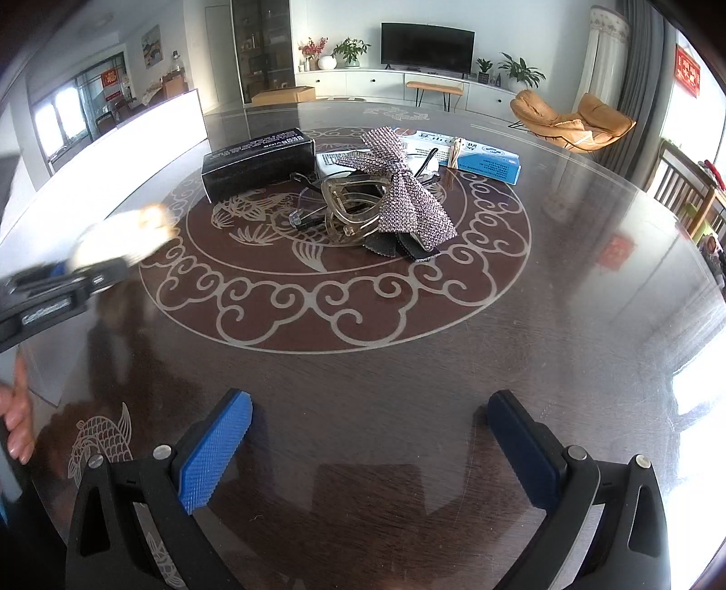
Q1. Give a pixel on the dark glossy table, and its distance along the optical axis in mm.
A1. (567, 345), 136 millimeters

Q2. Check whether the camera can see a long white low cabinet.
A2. yes

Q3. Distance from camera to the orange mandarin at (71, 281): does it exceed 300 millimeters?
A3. orange mandarin not visible

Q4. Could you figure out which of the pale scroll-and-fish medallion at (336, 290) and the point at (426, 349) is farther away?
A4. pale scroll-and-fish medallion at (336, 290)

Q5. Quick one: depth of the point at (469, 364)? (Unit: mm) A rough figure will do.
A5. 132

